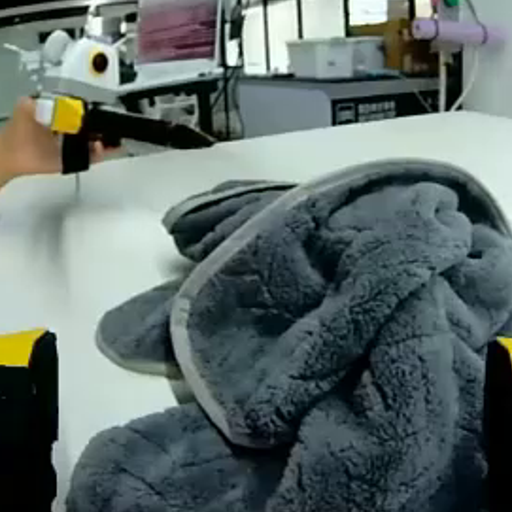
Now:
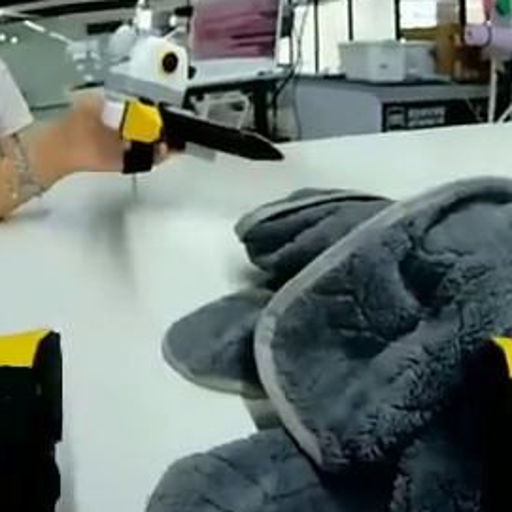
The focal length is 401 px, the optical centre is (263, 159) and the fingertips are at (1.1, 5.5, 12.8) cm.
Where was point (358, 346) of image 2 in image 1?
[267, 323]
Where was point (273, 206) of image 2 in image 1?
[197, 199]
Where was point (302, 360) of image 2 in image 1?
[214, 339]
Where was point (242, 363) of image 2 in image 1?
[164, 345]
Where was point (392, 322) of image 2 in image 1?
[296, 298]
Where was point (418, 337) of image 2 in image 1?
[320, 311]
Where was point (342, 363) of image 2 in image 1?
[253, 340]
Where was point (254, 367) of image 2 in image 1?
[171, 347]
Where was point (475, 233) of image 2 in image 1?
[378, 210]
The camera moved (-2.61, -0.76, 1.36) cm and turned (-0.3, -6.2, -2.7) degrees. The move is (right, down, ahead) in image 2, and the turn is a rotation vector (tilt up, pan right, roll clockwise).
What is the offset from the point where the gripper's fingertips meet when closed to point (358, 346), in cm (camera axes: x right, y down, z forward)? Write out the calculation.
Match in image 1: (267, 323)
Lens distortion: too large to triangulate
Depth ≈ 16.8 cm
Right of the camera ≈ 4.4 cm
Down from the camera ≈ 8.7 cm
From the fingertips = (right, down, depth) − fingertips = (4.4, 8.7, 16.8) − (1.1, 5.5, 12.8) = (3.3, 3.2, 4.0) cm
Between the fingers? no
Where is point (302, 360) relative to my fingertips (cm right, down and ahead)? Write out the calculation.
Match in image 1: (214, 339)
Lens distortion: too large to triangulate
Depth ≈ 16.9 cm
Right of the camera ≈ 1.8 cm
Down from the camera ≈ 9.3 cm
From the fingertips = (right, down, depth) − fingertips = (1.8, 9.3, 16.9) − (1.1, 5.5, 12.8) = (0.7, 3.8, 4.1) cm
Between the fingers? no
